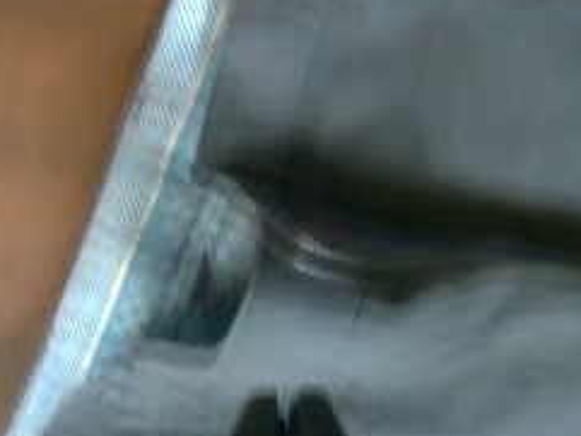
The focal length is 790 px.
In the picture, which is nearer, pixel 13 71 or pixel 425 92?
pixel 13 71

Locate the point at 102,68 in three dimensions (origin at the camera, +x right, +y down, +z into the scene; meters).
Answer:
(-0.067, -0.053, 0.275)

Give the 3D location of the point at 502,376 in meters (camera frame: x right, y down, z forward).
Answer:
(0.083, 0.062, 0.312)

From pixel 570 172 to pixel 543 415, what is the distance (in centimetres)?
9.8

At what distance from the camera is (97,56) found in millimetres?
274

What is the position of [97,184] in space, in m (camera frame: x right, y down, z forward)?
(-0.070, -0.013, 0.287)

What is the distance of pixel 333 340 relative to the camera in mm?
303

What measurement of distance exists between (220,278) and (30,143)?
85mm

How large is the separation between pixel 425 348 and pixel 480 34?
0.397 ft

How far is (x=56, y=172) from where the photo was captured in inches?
11.18

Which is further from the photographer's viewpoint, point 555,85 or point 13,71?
point 555,85

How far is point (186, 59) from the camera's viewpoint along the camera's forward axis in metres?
0.278

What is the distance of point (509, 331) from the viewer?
307 mm

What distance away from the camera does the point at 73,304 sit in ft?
0.984

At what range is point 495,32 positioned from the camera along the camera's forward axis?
0.288 m

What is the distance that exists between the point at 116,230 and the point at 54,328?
4.6 cm

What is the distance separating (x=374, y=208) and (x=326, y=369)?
65mm

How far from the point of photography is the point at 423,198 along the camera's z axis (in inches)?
11.95

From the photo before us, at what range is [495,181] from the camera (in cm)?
30.5

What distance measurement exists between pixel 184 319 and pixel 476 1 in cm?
16.2
